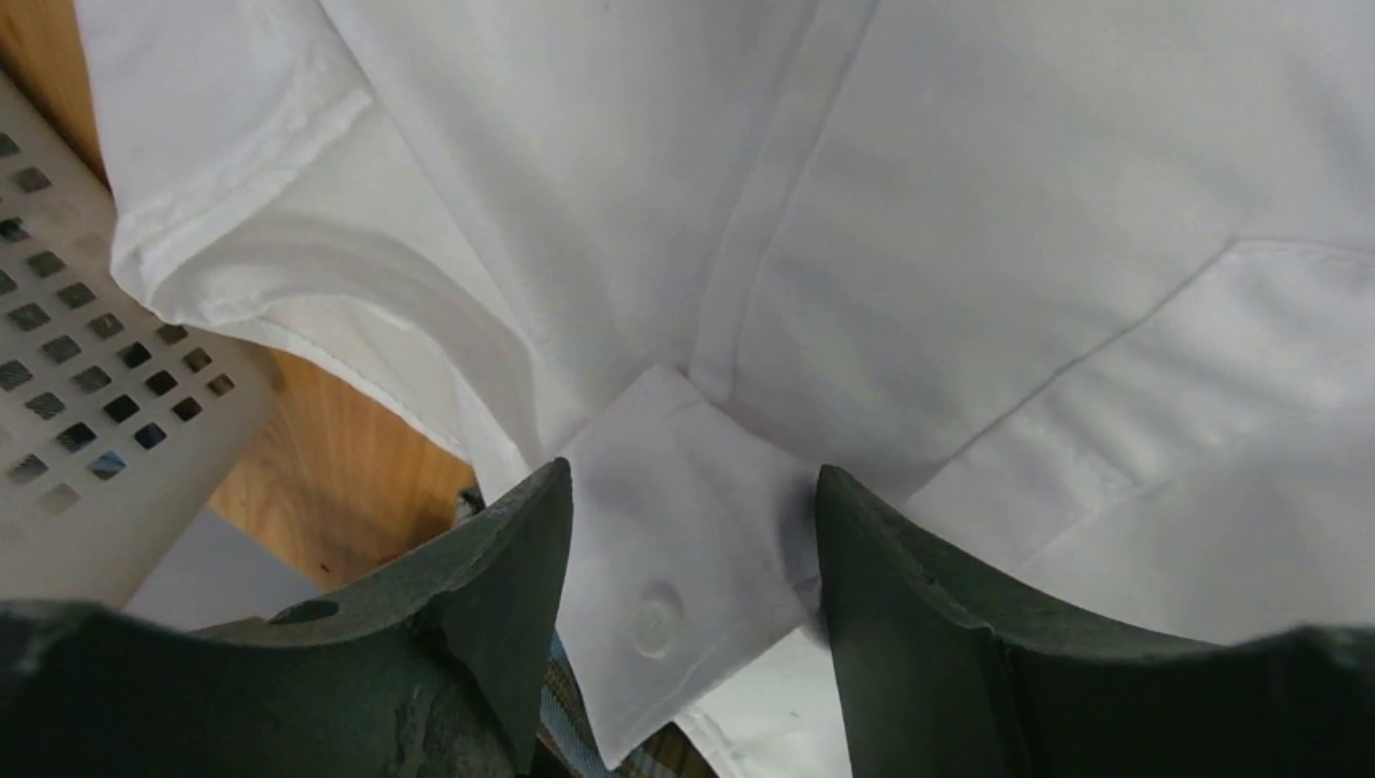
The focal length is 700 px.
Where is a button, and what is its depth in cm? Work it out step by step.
Location: (660, 608)
Endpoints: (642, 654), (674, 592)
Apparent span = √((674 - 642)² + (654 - 592)²) = 70 px
Real span ≈ 1.4 cm
Distance from the camera = focal length · real span / apparent span = 700 · 1.4 / 70 = 14.0 cm
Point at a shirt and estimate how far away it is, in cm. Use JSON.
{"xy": [709, 243], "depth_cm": 13.6}
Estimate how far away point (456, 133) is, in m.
0.13
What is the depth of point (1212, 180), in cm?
9.1
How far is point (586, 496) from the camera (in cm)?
15.3
